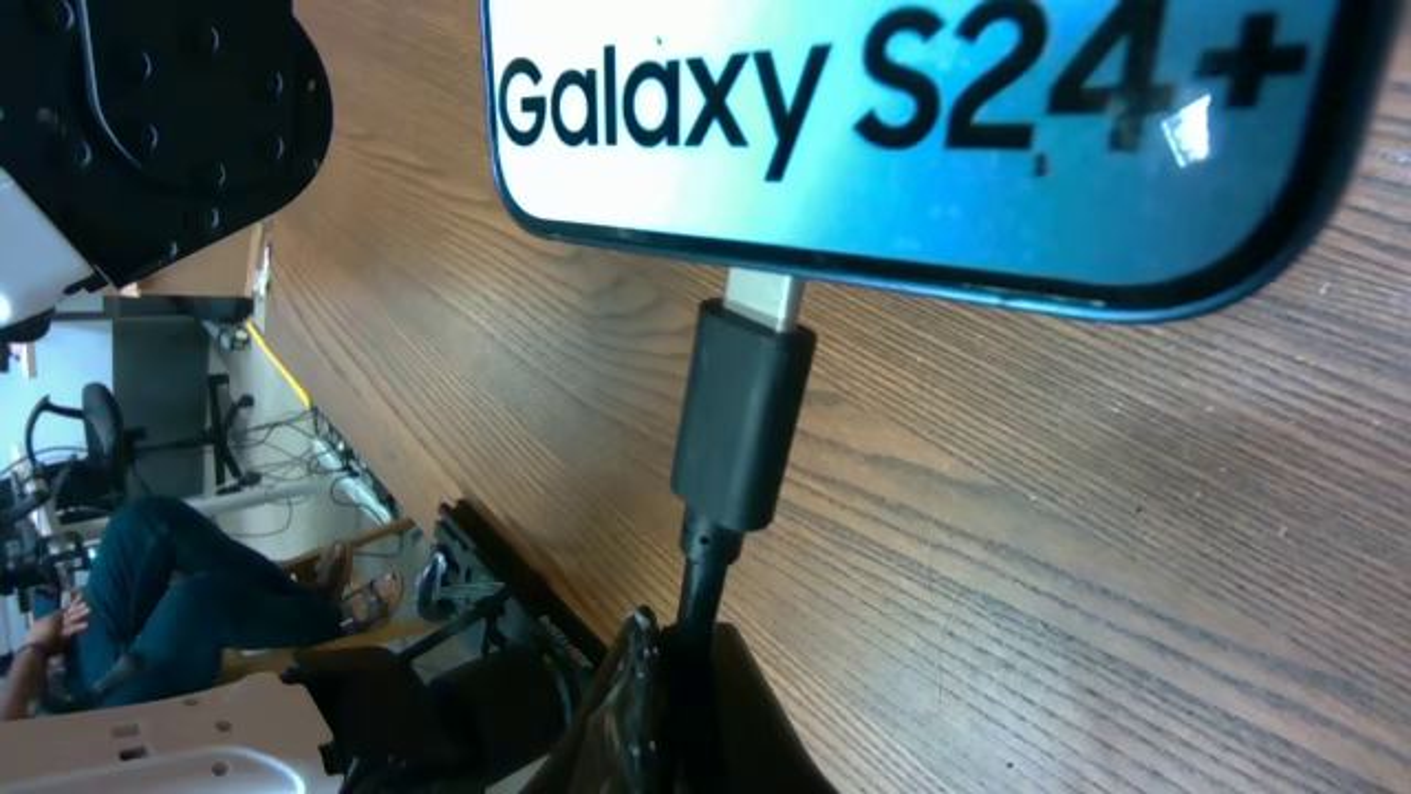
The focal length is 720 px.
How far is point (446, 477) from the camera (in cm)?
52.1
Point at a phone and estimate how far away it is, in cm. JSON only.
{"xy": [1070, 157], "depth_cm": 4.3}
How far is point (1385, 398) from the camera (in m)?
0.190
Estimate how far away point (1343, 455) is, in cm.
19.6
